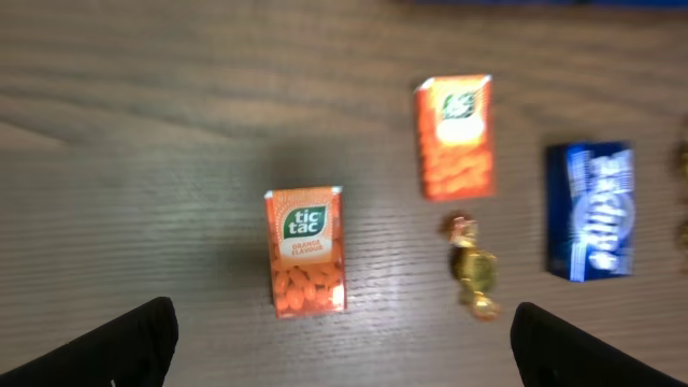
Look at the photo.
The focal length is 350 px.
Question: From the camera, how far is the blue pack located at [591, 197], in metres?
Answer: About 0.187 metres

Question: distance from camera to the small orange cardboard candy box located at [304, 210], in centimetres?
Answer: About 17.0 centimetres

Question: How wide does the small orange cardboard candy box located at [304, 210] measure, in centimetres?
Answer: About 3.6 centimetres

